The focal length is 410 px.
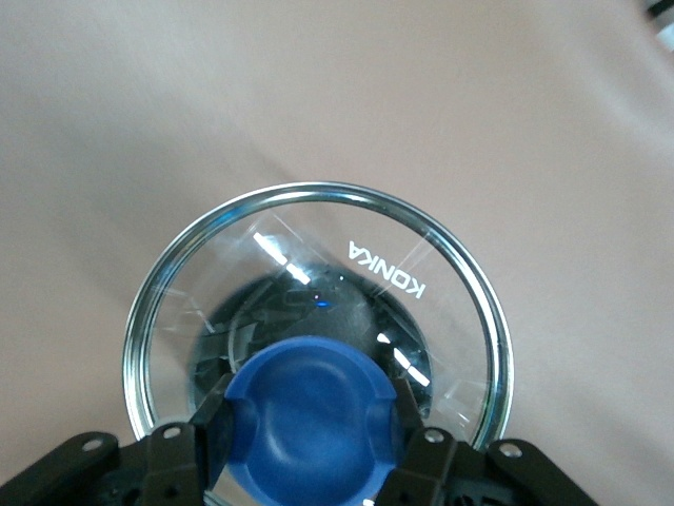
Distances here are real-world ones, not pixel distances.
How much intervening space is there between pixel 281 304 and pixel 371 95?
0.675ft

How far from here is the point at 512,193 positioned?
1.179 feet

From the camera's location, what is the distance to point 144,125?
338 millimetres

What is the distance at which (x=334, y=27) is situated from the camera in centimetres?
34.1

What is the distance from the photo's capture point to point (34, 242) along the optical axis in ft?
1.113

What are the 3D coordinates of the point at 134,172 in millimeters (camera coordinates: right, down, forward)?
(-173, -71, 340)

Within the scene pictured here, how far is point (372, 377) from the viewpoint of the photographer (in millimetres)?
154

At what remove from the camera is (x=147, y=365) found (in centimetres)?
18.7

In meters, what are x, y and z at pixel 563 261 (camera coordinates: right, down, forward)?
(0.202, 0.004, 0.367)

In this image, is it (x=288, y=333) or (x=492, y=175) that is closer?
(x=288, y=333)

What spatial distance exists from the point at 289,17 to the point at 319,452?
1.092 feet

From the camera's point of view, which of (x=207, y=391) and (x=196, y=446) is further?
(x=207, y=391)

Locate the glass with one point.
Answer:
(316, 306)

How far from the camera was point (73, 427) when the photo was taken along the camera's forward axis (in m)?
0.352

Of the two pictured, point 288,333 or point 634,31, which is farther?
point 634,31

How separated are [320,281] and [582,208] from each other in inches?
10.47

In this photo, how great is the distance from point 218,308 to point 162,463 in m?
0.156

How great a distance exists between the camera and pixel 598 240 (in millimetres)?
367
